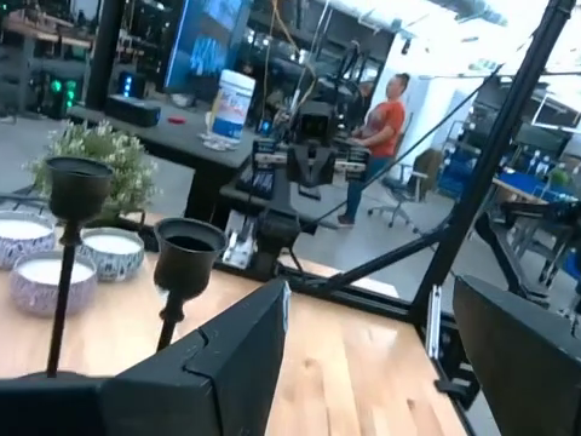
Not the pixel distance, the real one: how far is point (216, 145) from the holders at (189, 242)?
=> Roughly 102.3 centimetres in a straight line.
The holders at (189, 242) and point (216, 145): which is further from the camera?
=> I'd go with point (216, 145).
What's the camera's distance to point (550, 411)?
=> It's 6.2 centimetres away.
Is point (113, 58) less than 46 centimetres from the camera?
=> No
Need to know the nearer one: point (22, 221) or point (141, 109).
=> Point (22, 221) is nearer the lens.
